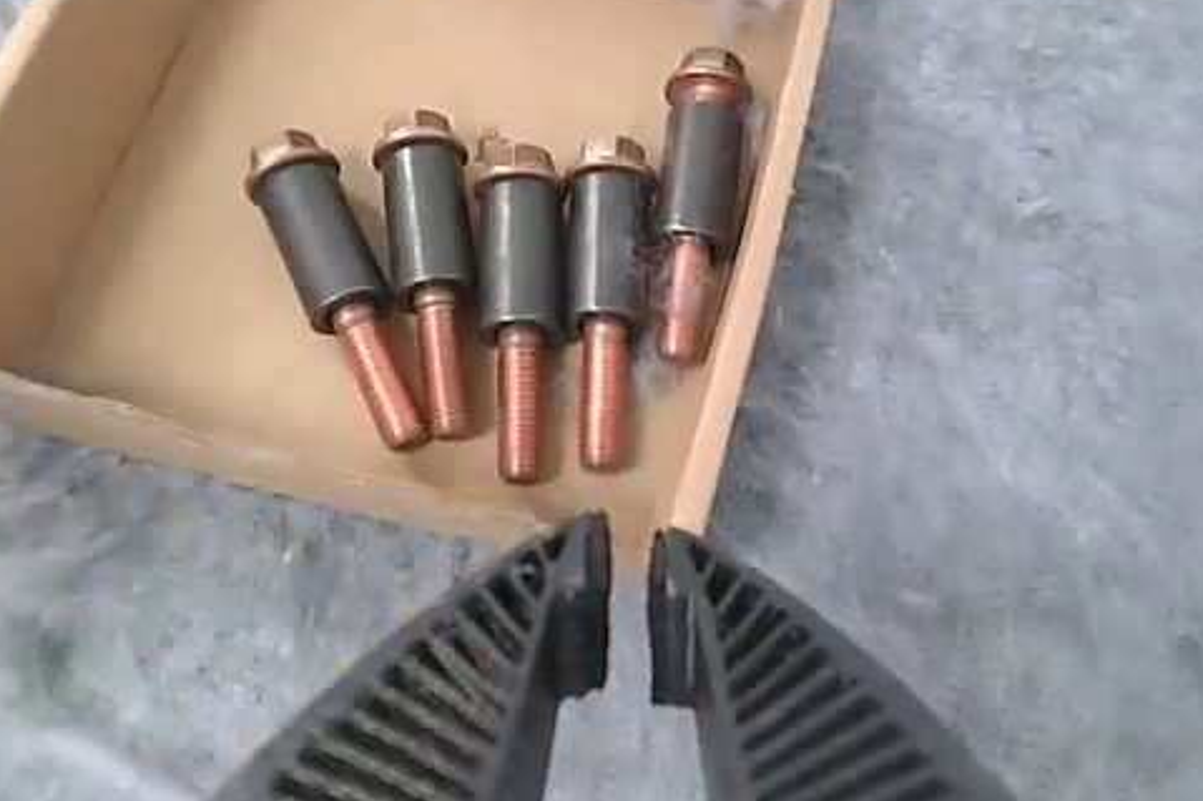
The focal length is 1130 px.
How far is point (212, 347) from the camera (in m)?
0.276
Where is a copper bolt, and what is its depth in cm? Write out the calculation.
Position in the image: (521, 360)
Edges: (522, 325), (522, 483)
Apparent size = 483 - 325 = 158 px
Real size ≈ 3.7 cm
Depth = focal length · real size / apparent size = 1130 · 3.7 / 158 = 26.5 cm
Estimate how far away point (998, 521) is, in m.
0.281
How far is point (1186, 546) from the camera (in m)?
0.285
